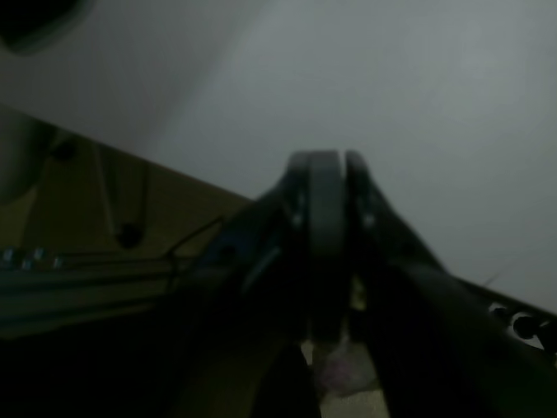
What's the distance to the point at (264, 114) from the camera position? Measure in inches.
Answer: 10.1
What distance is the point at (227, 5) from the camera at? Measure in inches.
Answer: 10.8
Who's farther from the camera here, the point at (395, 37) or the point at (120, 300)?
Answer: point at (120, 300)
Report the depth value at the point at (7, 326). Measure in inches.
Answer: 15.8
Can you tell how far the point at (151, 205) is from the camera? Measure in inches.
Answer: 51.4
